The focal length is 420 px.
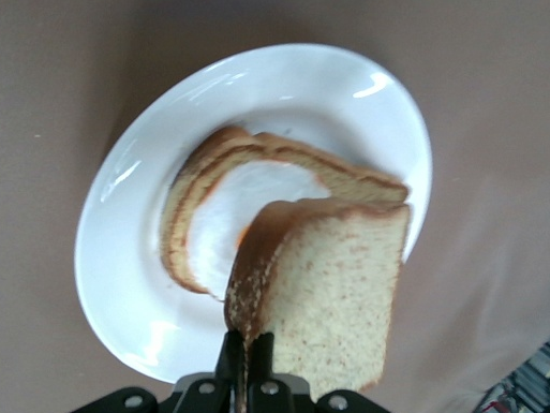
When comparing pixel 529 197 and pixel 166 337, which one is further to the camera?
pixel 529 197

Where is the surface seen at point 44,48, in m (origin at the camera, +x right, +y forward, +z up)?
(-0.100, 0.179, 0.068)

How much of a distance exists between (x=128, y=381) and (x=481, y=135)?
32.5cm

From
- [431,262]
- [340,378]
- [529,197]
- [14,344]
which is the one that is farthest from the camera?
[529,197]

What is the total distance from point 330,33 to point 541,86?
0.703 ft

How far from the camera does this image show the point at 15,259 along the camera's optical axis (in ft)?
0.70

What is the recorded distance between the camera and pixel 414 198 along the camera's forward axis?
28.9 cm

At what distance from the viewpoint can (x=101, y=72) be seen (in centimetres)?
19.3

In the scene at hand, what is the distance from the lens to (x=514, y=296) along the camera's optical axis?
48.8cm

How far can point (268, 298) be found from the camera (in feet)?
0.50

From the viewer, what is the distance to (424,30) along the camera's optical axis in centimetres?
26.2

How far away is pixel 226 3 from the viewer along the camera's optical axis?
204mm

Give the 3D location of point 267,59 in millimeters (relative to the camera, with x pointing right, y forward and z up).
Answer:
(-3, 191, 68)

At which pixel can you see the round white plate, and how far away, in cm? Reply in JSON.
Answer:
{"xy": [135, 269], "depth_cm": 22.2}

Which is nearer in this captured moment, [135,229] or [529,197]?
[135,229]

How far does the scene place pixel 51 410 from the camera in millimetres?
267

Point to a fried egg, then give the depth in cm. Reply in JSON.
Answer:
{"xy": [243, 198], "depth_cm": 22.0}

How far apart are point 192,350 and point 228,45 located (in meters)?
0.19

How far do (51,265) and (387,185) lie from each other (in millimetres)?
197
